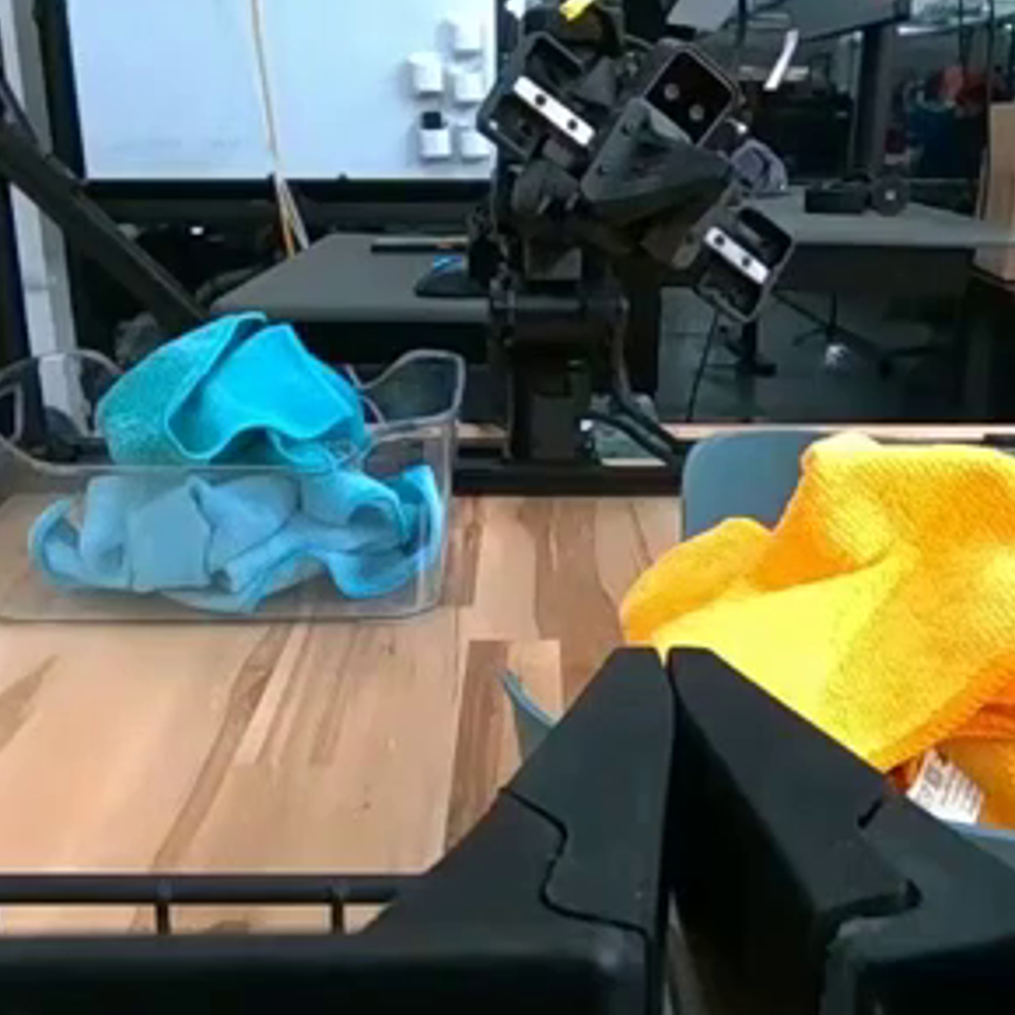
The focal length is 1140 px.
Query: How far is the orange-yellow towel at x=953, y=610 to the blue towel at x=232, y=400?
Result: 38.5 cm
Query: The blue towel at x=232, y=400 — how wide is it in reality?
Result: 12.0 cm
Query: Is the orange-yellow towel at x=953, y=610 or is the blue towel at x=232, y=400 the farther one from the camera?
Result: the blue towel
